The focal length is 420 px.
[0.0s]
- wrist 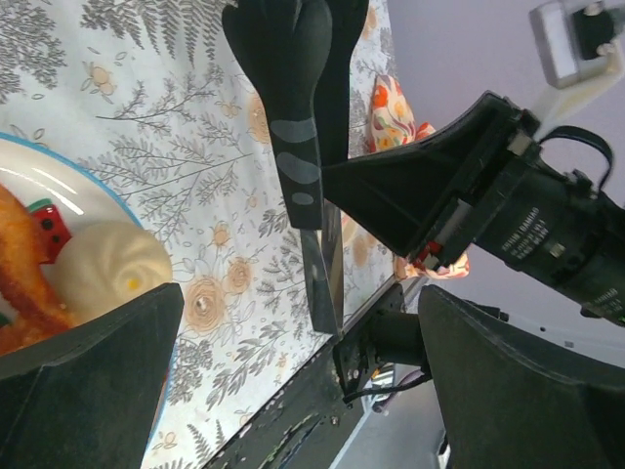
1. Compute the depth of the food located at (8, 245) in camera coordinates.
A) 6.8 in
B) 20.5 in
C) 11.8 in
A) 6.8 in
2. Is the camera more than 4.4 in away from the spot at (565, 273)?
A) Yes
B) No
A) Yes
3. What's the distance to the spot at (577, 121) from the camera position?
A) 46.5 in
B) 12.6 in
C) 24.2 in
C) 24.2 in
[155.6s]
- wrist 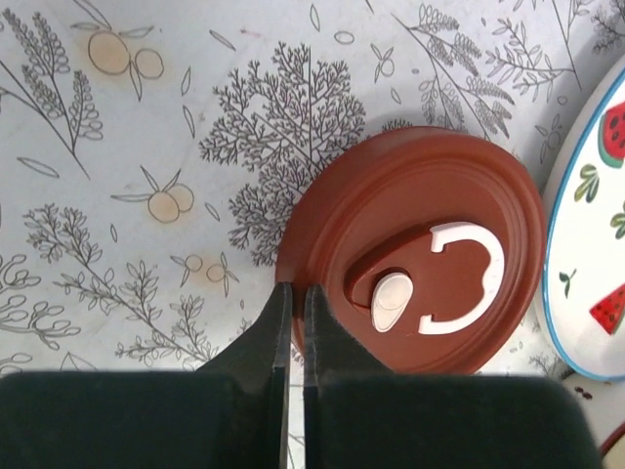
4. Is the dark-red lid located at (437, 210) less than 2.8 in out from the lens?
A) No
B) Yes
A) No
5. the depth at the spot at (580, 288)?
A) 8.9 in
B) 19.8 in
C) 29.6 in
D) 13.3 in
A) 8.9 in
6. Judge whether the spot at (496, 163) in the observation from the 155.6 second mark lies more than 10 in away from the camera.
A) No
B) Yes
A) No
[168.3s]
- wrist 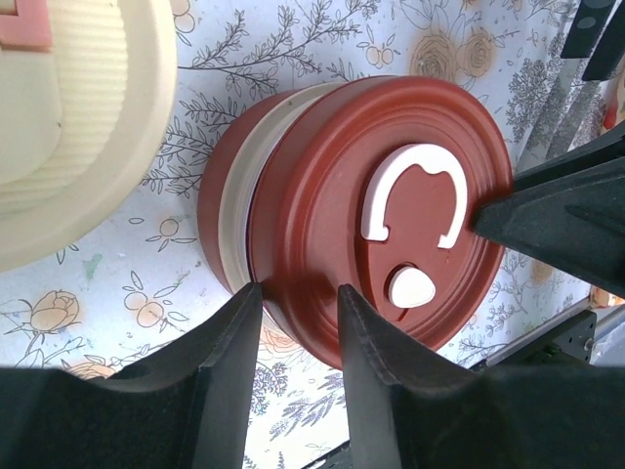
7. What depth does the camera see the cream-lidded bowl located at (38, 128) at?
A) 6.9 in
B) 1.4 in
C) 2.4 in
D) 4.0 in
D) 4.0 in
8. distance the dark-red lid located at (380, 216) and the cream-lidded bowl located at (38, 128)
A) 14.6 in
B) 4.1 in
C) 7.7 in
B) 4.1 in
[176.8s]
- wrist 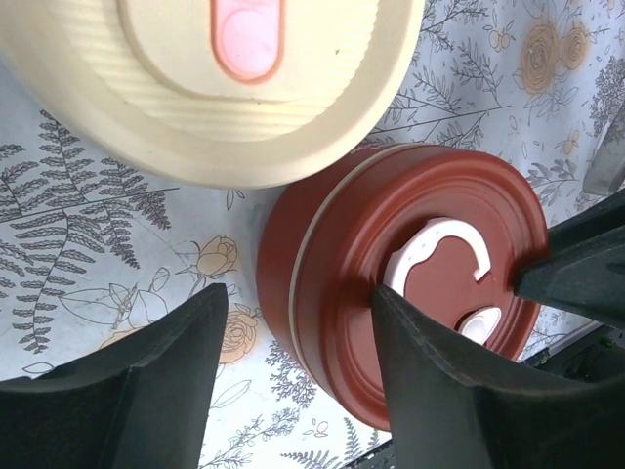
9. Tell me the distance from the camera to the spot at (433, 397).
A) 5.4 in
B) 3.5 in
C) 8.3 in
B) 3.5 in
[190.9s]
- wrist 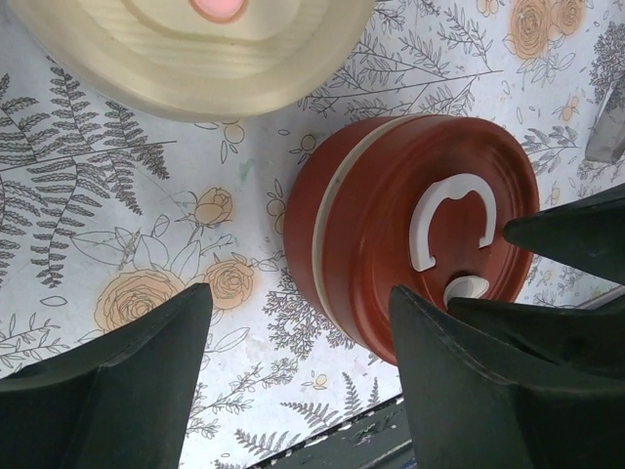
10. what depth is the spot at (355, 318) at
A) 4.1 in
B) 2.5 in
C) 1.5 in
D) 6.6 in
D) 6.6 in
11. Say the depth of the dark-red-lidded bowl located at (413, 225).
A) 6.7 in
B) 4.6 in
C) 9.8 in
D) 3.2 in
A) 6.7 in
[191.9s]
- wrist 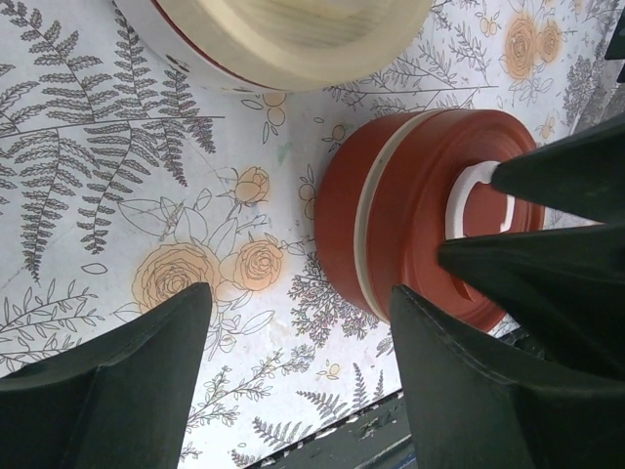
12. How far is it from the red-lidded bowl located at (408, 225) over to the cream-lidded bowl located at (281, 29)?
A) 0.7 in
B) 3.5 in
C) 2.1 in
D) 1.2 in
B) 3.5 in
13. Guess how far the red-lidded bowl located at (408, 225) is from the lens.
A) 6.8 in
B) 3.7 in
A) 6.8 in
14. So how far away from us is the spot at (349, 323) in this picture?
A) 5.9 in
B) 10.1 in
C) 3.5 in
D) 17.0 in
B) 10.1 in
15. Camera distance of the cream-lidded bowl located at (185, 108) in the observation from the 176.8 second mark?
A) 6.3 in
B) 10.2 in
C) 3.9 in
C) 3.9 in
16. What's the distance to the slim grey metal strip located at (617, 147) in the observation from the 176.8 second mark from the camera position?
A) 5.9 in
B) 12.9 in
B) 12.9 in
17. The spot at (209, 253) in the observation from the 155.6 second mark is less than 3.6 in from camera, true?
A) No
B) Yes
A) No
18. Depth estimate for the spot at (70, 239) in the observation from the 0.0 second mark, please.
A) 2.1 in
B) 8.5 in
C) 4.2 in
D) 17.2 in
B) 8.5 in
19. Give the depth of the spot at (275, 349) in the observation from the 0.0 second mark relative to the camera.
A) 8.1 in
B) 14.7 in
B) 14.7 in
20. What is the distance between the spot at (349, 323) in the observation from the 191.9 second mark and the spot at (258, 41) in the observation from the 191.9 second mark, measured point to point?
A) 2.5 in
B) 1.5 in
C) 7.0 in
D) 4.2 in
C) 7.0 in
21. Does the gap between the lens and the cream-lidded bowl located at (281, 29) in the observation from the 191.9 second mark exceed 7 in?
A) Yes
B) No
B) No
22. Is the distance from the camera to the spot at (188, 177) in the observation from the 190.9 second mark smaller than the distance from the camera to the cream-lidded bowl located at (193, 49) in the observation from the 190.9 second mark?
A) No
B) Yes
A) No
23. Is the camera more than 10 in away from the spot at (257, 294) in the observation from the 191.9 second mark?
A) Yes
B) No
B) No
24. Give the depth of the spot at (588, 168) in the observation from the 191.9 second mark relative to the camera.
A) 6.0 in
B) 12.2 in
A) 6.0 in
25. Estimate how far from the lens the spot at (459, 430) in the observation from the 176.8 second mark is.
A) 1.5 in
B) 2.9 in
B) 2.9 in
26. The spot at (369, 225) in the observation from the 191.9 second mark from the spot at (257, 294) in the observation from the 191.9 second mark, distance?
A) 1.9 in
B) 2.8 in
B) 2.8 in
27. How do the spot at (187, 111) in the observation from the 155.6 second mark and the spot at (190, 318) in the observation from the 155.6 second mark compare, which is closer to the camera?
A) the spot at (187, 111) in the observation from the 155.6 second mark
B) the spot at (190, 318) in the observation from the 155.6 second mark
A) the spot at (187, 111) in the observation from the 155.6 second mark
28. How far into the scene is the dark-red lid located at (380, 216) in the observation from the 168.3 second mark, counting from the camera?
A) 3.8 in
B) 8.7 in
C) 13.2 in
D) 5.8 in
D) 5.8 in
